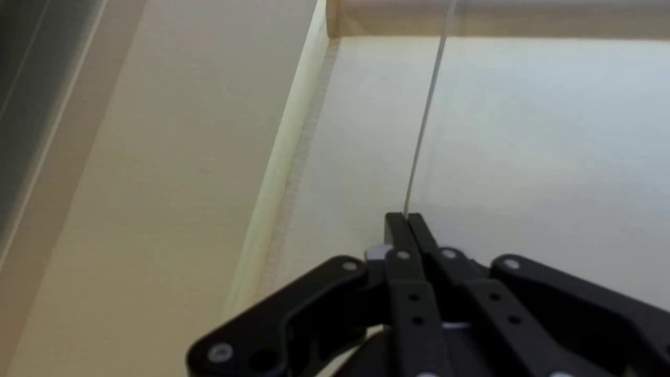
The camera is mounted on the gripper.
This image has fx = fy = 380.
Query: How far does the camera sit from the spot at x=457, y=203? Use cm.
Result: about 18.2 centimeters
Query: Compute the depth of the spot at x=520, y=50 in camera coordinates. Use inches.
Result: about 7.5 inches
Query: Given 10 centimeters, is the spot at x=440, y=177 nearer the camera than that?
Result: no
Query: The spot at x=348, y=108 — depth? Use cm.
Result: about 21.5 centimeters
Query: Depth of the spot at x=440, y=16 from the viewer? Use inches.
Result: about 8.0 inches
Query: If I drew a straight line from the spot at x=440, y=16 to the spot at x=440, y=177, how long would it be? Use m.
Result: about 0.087 meters
